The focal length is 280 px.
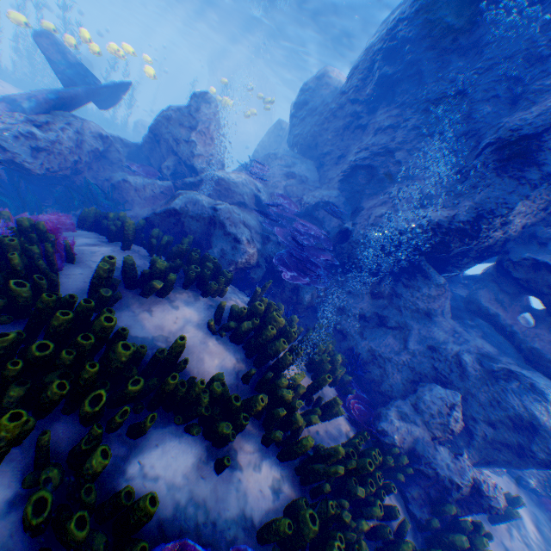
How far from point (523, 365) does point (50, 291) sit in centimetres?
826

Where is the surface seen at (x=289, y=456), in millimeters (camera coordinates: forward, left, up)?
(3402, -175, -2238)

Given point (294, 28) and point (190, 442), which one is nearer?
point (190, 442)

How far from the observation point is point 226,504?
2.85 metres

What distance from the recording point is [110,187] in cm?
894

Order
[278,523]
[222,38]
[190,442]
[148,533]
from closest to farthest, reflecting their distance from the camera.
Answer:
[148,533]
[278,523]
[190,442]
[222,38]

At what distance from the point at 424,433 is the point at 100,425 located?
5158 mm

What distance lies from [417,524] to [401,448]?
42.4 inches

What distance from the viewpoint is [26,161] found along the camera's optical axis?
22.6ft

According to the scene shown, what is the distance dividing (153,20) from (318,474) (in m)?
56.4

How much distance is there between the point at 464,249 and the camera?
6.09 metres

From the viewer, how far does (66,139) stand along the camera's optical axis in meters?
7.55

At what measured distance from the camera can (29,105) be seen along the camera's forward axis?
28.6ft

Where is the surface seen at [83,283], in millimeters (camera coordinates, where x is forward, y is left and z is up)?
(3998, 2780, -119)

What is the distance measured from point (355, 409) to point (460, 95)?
25.8ft

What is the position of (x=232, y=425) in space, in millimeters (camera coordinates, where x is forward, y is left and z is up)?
(2977, 470, -1623)

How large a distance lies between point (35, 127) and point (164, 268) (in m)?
6.28

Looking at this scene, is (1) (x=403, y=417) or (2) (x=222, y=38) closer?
(1) (x=403, y=417)

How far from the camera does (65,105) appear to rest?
32.2ft

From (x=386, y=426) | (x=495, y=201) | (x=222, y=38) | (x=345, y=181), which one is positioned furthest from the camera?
(x=222, y=38)

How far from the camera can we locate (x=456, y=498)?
4543 mm

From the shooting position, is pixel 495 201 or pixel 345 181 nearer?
pixel 495 201

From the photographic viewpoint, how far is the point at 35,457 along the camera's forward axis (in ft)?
7.21
